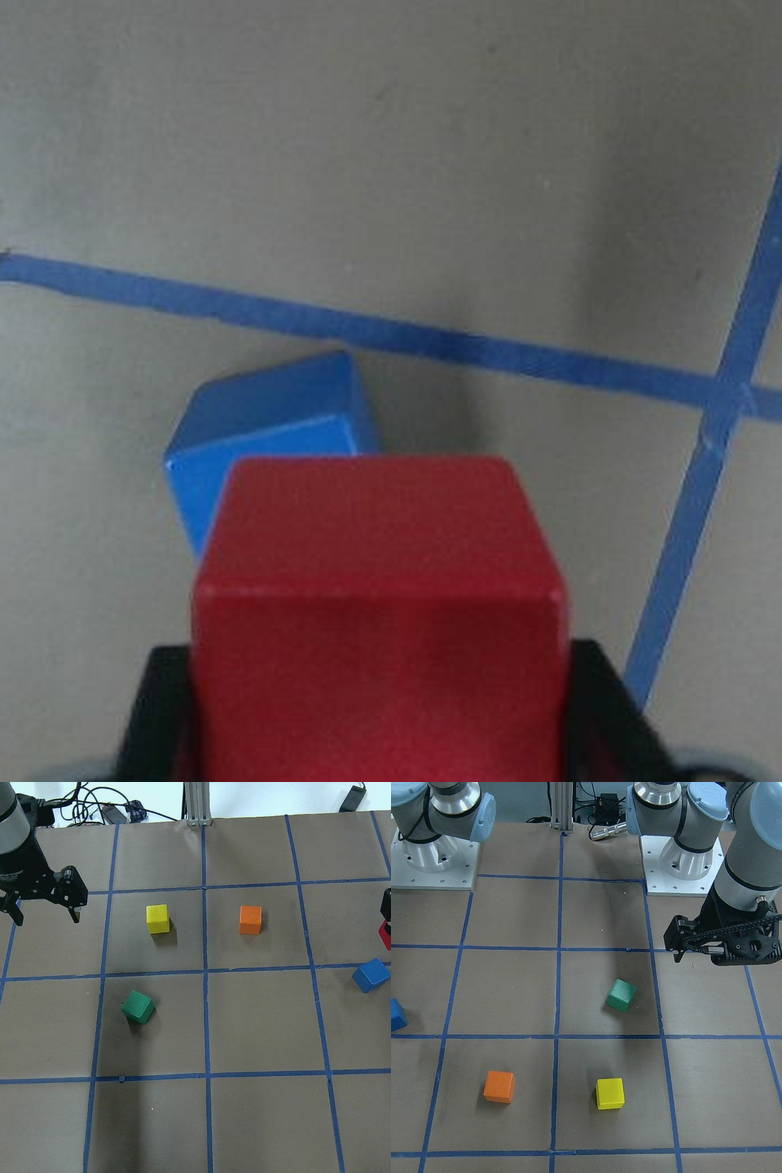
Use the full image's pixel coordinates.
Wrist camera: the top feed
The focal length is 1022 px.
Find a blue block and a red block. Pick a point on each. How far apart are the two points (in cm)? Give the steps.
Blue block: at (269, 437), depth: about 25.5 cm
Red block: at (381, 627), depth: about 13.1 cm
Difference across the image: about 2.1 cm
Depth difference = 25.5 - 13.1 = 12.4 cm
Distance = sqrt(difference across the image^2 + depth difference^2) = sqrt(2.1^2 + 12.4^2) = 12.6 cm
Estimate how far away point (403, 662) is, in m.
0.132
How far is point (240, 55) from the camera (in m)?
0.276
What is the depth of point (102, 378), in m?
0.307
